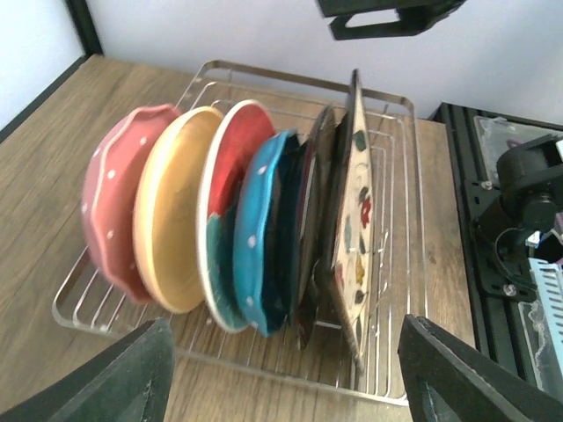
[INFO] finger-to-plate at (x=171, y=179) gap: 25 centimeters
